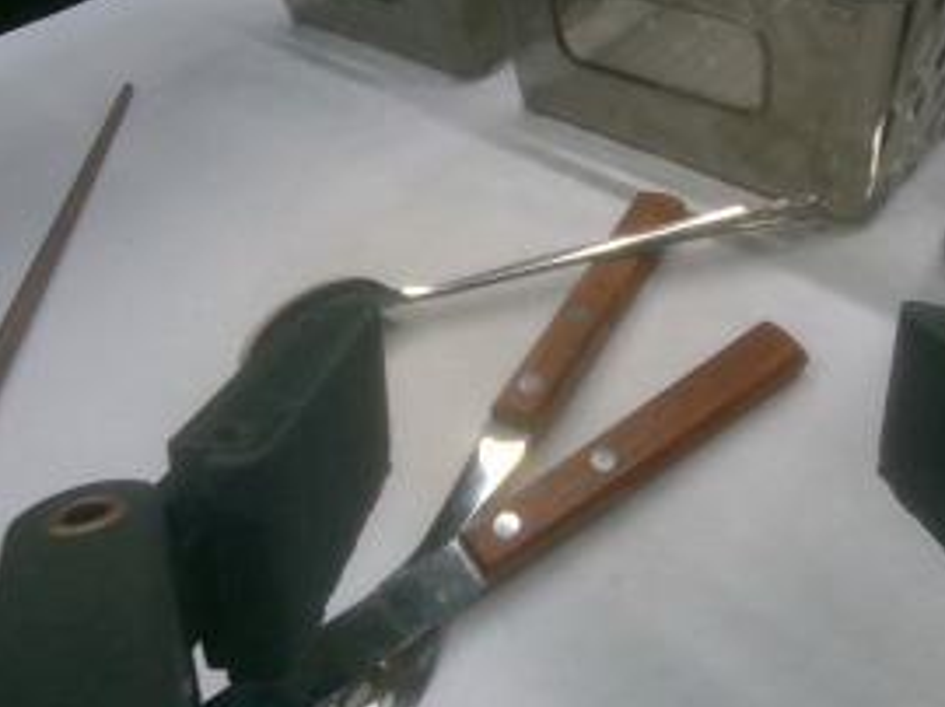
[request] Jaw opening for the knife handle located at (526, 523) in cm?
[reply] About 1.5 cm
[request] What is the true length of the knife handle located at (526, 523), not its size in pixels in cm?
[reply] About 9.6 cm
[request] Looking at this photo, what's the depth of the knife handle located at (526, 523) in cm?
[reply] About 16.9 cm
